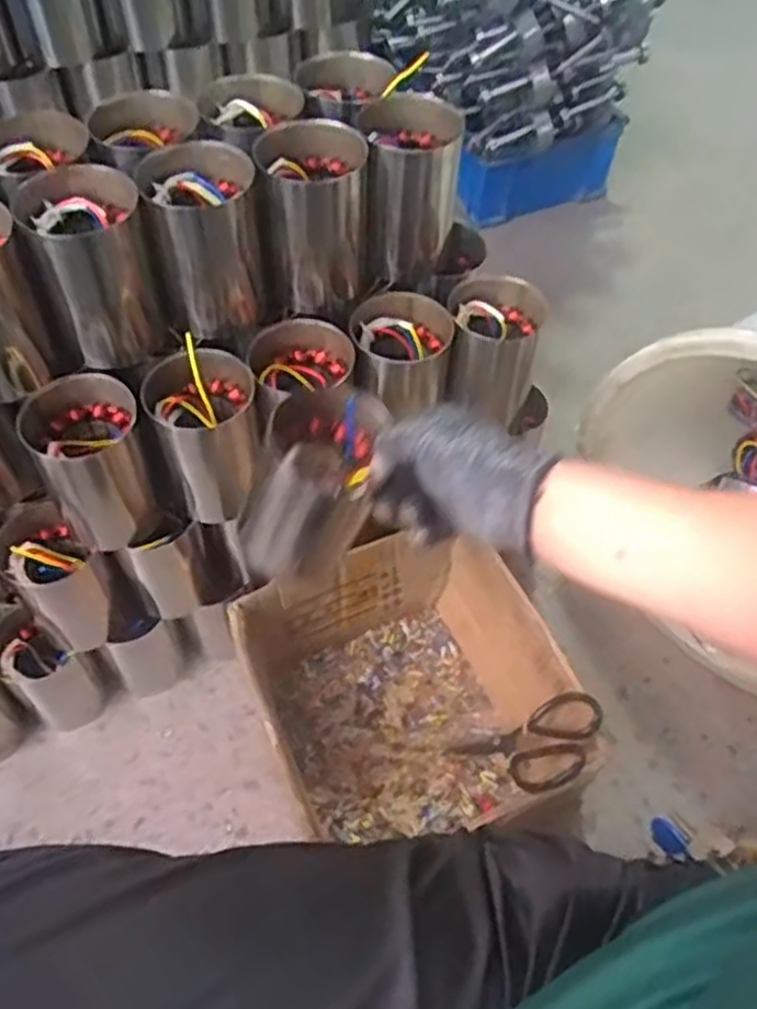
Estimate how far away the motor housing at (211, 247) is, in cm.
69.7
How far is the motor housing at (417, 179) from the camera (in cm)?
73.3
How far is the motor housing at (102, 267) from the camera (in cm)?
66.8
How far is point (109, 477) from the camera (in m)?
0.679
